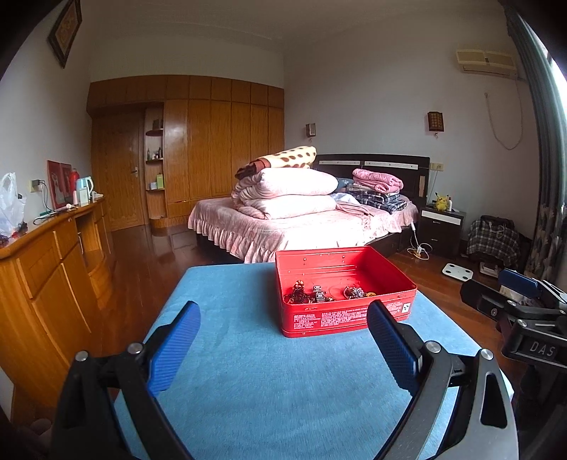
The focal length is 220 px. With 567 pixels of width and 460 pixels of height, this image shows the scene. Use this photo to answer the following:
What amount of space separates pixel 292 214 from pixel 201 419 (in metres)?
1.267

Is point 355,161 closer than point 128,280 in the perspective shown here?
No

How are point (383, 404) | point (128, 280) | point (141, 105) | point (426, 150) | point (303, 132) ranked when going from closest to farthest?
point (383, 404) → point (128, 280) → point (426, 150) → point (141, 105) → point (303, 132)

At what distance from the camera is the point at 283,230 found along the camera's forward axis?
113.6cm

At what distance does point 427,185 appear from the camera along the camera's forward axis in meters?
2.078

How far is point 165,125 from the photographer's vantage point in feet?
8.633

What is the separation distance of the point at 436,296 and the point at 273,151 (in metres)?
3.648

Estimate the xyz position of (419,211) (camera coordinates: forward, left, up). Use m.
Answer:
(2.093, -1.531, 0.341)

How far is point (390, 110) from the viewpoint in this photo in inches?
87.12

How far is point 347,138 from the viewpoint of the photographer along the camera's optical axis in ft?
9.426

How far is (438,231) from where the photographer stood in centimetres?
180.3

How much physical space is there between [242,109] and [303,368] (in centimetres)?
400.7

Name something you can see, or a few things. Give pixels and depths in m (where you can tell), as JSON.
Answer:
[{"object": "blue cloth-covered table", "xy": [248, 389], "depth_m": 0.231}, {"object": "wooden sideboard", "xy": [43, 269]}, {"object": "bed", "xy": [301, 223], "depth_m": 1.270}, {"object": "red tin box", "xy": [340, 318], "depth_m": 0.326}]

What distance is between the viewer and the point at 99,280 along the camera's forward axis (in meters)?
1.072

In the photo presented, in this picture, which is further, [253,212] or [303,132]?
[303,132]

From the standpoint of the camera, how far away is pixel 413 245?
2.021 meters

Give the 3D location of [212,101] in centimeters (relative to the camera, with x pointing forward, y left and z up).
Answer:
(293.2, 118.6, 233.0)

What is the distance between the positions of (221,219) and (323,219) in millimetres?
808
